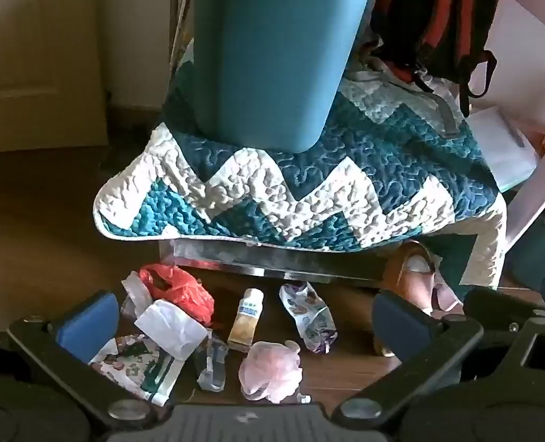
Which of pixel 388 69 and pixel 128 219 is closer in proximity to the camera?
pixel 128 219

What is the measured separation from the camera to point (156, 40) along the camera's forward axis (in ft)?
3.018

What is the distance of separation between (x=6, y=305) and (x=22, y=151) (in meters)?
0.519

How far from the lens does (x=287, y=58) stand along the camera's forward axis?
45.3 centimetres

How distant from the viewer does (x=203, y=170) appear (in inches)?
22.15

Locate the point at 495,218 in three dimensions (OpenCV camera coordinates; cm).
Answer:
(39.1, 0.0, 61.6)

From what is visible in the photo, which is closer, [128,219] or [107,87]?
[128,219]

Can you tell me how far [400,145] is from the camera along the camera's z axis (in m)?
0.649

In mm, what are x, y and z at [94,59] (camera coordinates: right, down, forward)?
(-443, -402, 858)

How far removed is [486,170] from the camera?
64.7 cm

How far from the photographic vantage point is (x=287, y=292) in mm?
838

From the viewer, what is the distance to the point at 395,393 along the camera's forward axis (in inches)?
2.61

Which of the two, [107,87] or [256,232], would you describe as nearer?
[256,232]

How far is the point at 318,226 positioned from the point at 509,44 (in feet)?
2.552

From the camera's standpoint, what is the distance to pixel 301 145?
575 millimetres

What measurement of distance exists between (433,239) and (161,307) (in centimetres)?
55.3

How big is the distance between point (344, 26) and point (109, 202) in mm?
422

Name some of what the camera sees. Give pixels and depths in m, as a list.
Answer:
- white tissue (171, 324): 0.726 m
- printed packet (140, 366): 0.680 m
- zigzag quilt (303, 185): 0.579 m
- red plastic bag (178, 288): 0.764 m
- small bottle (247, 317): 0.774 m
- teal bin (276, 33): 0.425 m
